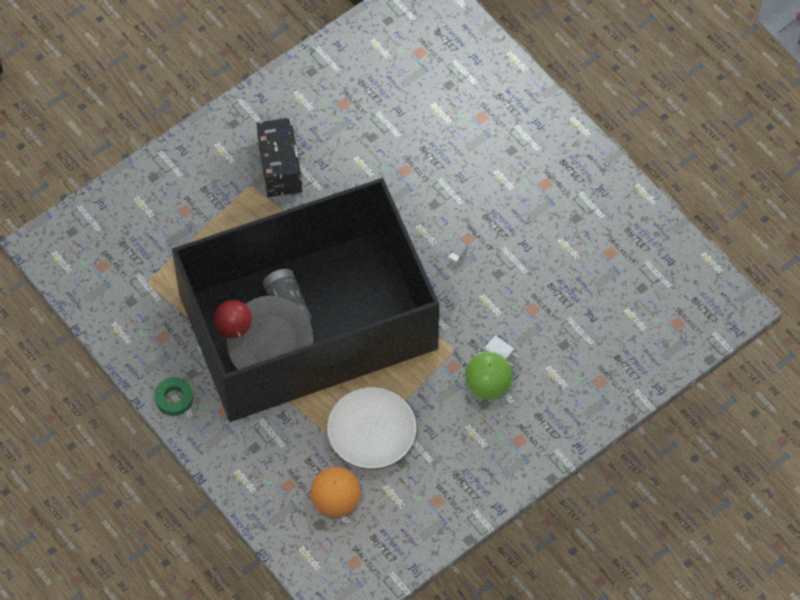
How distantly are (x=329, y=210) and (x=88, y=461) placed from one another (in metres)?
1.172

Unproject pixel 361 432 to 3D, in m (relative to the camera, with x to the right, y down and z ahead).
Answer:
(-0.065, 0.223, 4.375)

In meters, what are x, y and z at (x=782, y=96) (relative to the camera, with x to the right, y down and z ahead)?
(0.849, -0.452, 5.764)

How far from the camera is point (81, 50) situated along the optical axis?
5821 millimetres

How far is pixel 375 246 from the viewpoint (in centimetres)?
454.1

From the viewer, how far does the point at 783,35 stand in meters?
5.825

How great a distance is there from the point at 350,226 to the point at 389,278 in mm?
113

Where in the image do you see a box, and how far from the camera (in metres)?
[279,157], 4.549 metres

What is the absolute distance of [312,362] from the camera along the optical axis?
431.0 centimetres

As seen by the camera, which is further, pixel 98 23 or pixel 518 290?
pixel 98 23

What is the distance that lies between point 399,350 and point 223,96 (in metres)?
0.626

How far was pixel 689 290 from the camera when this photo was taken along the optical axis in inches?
177.38

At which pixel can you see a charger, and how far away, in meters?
(500, 348), 4.434 meters

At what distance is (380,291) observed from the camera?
4.500 meters

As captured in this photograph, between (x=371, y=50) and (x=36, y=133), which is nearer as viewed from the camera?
(x=371, y=50)

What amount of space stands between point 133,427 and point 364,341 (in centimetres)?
120.1

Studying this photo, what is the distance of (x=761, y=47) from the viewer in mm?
5823

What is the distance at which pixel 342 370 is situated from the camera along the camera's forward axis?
4.380 meters
